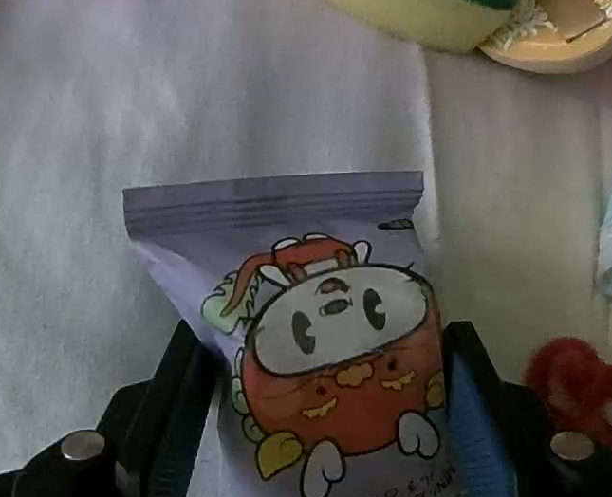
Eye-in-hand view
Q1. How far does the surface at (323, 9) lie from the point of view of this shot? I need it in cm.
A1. 14.9 cm

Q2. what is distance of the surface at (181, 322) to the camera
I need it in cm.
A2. 11.3 cm

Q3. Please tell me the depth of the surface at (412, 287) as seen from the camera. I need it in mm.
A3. 106 mm

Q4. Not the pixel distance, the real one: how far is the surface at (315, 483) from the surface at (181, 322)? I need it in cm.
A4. 4.0 cm

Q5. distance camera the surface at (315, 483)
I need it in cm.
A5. 10.3 cm

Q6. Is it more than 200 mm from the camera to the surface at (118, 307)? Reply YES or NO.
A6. NO

